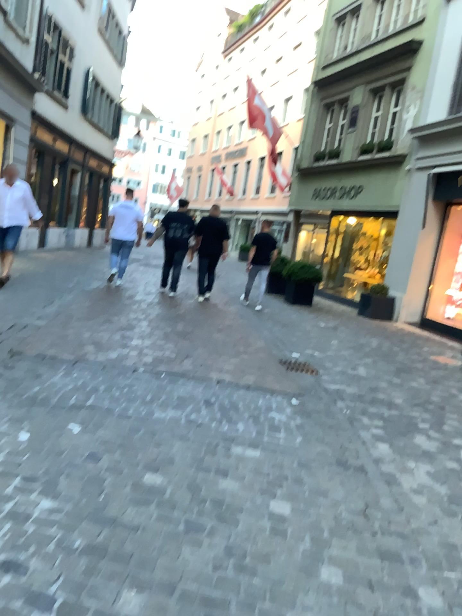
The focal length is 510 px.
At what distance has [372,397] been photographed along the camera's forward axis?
4.98 metres

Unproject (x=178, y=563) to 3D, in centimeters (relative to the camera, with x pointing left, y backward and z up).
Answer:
(20, -196, -100)

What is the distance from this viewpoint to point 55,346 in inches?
190

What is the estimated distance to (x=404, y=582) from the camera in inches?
83.5

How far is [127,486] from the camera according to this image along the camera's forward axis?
2.45 metres

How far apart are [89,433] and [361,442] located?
1926 millimetres

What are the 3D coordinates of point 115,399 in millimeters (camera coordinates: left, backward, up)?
(816, -3654, -699)

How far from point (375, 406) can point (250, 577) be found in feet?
9.87

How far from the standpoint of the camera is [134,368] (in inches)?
179

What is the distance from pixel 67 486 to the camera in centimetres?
236

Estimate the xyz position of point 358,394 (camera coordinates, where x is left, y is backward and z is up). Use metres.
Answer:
(-1.25, -4.99, -0.91)

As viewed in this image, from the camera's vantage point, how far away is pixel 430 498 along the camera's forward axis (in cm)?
297

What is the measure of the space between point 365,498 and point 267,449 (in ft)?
2.19

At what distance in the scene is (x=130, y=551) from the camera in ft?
6.48

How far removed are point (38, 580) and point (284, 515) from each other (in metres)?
1.17

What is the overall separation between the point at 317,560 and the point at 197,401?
1876 mm

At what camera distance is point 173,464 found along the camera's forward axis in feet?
9.07
